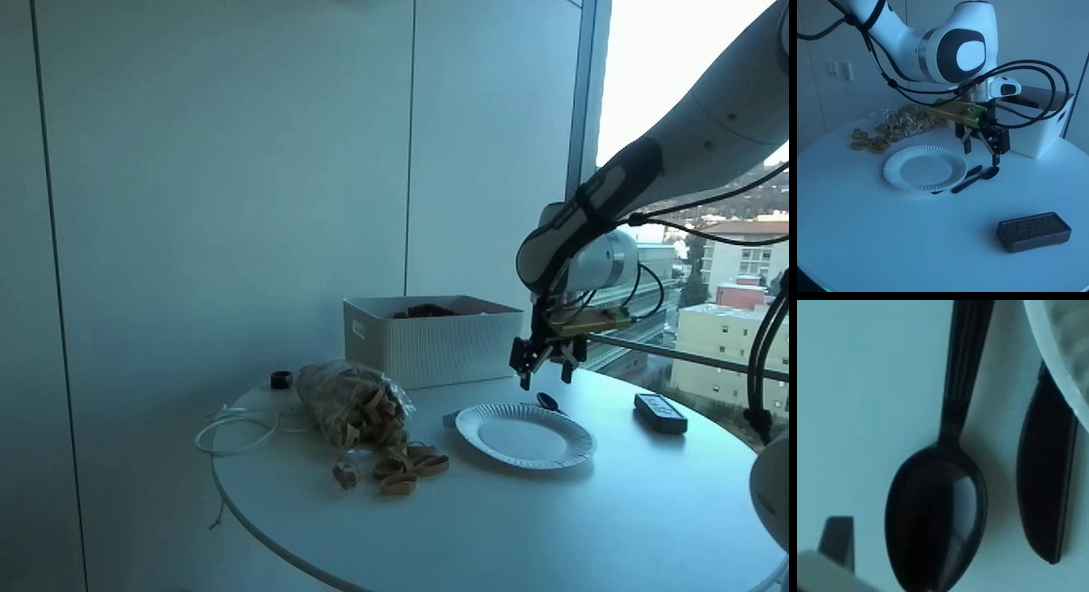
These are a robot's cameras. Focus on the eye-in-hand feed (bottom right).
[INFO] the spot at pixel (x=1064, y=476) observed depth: 20.8 cm
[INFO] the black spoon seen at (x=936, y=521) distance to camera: 20.7 cm
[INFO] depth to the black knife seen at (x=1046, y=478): 20.8 cm
